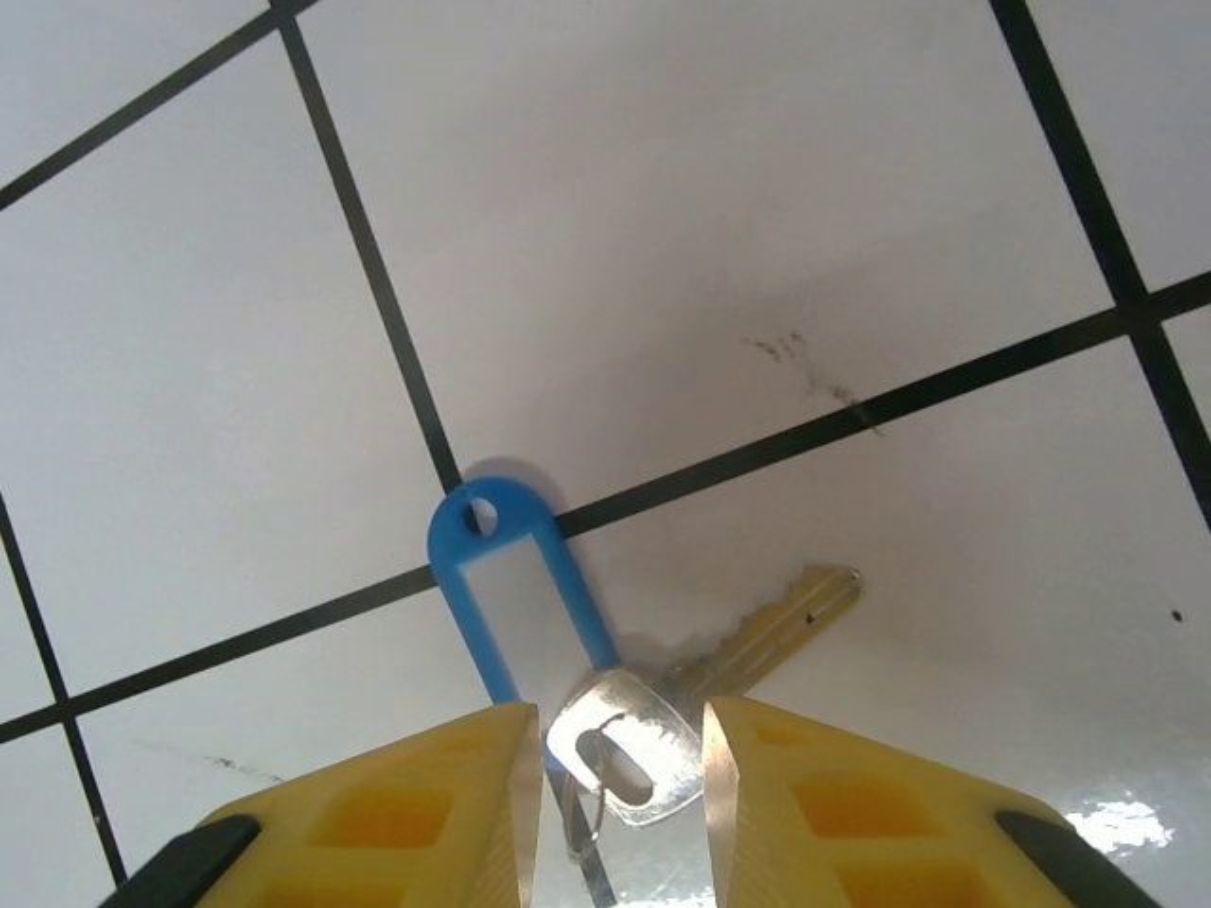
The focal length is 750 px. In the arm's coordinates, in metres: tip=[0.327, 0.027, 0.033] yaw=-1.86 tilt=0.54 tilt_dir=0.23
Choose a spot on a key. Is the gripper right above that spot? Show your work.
Key: at (774, 634)
Where the gripper would land: (663, 683)
Error right in the image ~ 0.016 m
Error up in the image ~ 0.008 m
Image right, in the arm's axes = (cos(yaw), sin(yaw)) = (cos(-1.86), sin(-1.86)) = (-0.285, -0.958)
Image up, in the arm's axes = (-sin(yaw), cos(yaw)) = (0.958, -0.285)
Move = error right * image right + error up * image up = 0.016 * (-0.285, -0.958) + 0.008 * (0.958, -0.285) = (0.003, -0.018) m
Target = tip + move = (0.327, 0.027) + (0.003, -0.018) = (0.330, 0.009) m
Distance to move = sqrt(0.003**2 + (-0.018)**2) = 0.018 m
Lined up (within 0.02 m)? 0.018 < 0.02, so yes
